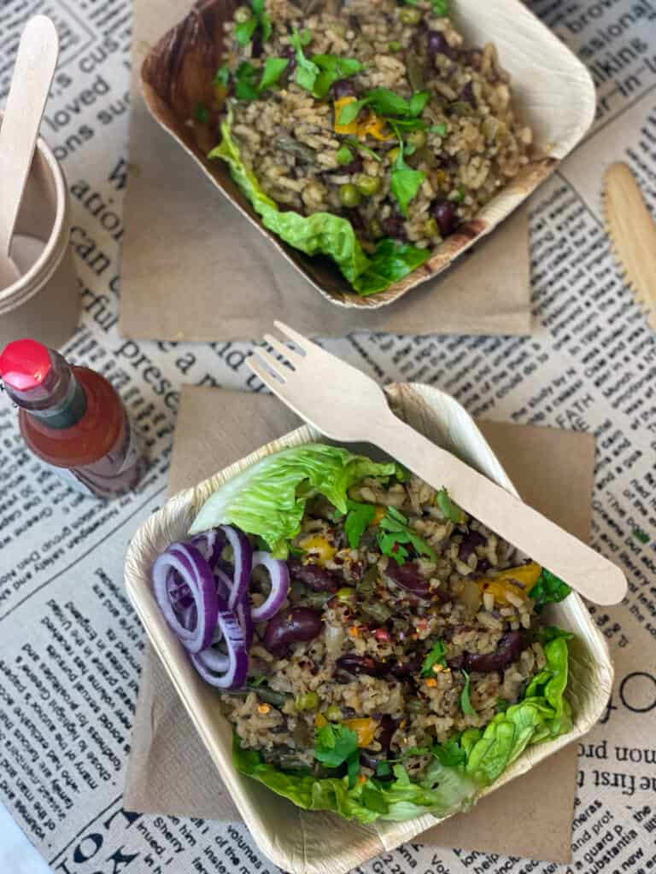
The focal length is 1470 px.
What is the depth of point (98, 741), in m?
0.561
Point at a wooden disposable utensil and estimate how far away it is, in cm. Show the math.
Pixel: (436, 466)
Endpoints: (258, 348), (623, 597)
Span in the image = sqrt((623 - 258)^2 + (597 - 348)^2) = 442 px
Physical span ≈ 15.7 cm
Distance from the camera = focal length * physical span / span in the image = 1470 * 15.7 / 442 = 52.2 cm
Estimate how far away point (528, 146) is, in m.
0.589
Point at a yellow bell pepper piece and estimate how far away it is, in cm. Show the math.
Pixel: (508, 586)
Endpoints: (481, 594), (541, 572)
Span in the image = sqrt((541 - 481)^2 + (594 - 572)^2) = 64 px
Physical span ≈ 2.3 cm
Distance from the camera = focal length * physical span / span in the image = 1470 * 2.3 / 64 = 52.8 cm
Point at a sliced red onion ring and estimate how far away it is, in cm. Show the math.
Pixel: (196, 590)
Endpoints: (174, 544), (202, 649)
Span in the image = sqrt((202 - 174)^2 + (649 - 544)^2) = 109 px
Physical span ≈ 3.8 cm
Distance from the camera = focal length * physical span / span in the image = 1470 * 3.8 / 109 = 51.2 cm
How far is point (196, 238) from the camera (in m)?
0.599
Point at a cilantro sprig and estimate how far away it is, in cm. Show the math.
Pixel: (386, 106)
Endpoints: (341, 109), (428, 101)
Span in the image = sqrt((428 - 341)^2 + (109 - 101)^2) = 87 px
Physical span ≈ 3.3 cm
Distance from the camera = focal length * physical span / span in the image = 1470 * 3.3 / 87 = 55.8 cm
